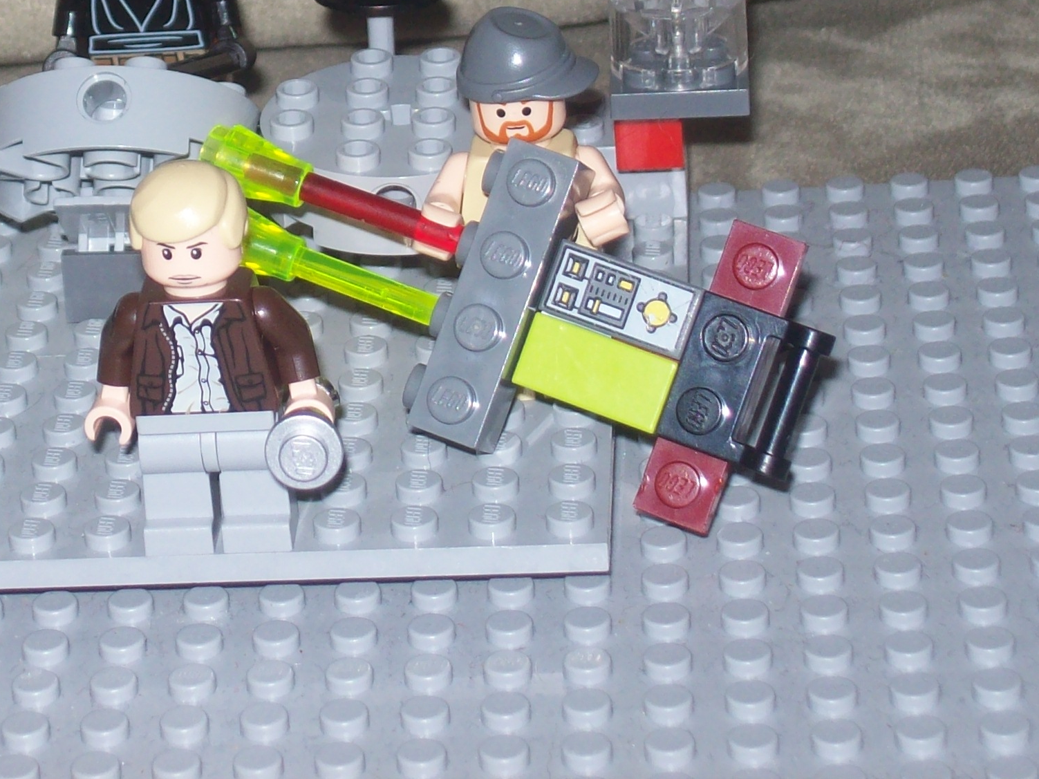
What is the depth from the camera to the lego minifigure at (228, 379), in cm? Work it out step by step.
Opposite edges: (132, 206), (290, 545)
Real size across the line of sight: about 3.8 cm
Size in pixels = sqrt((290 - 132)^2 + (545 - 206)^2) = 374 px
Focal length: about 3980 px
Depth = focal length * real size / size in pixels = 3980 * 3.8 / 374 = 40.4 cm
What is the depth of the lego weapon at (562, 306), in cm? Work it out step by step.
Opposite edges: (204, 151), (818, 373)
Real size across the line of sight: about 6.9 cm
Size in pixels = sqrt((818 - 204)^2 + (373 - 151)^2) = 653 px
Depth = focal length * real size / size in pixels = 3980 * 6.9 / 653 = 42.1 cm
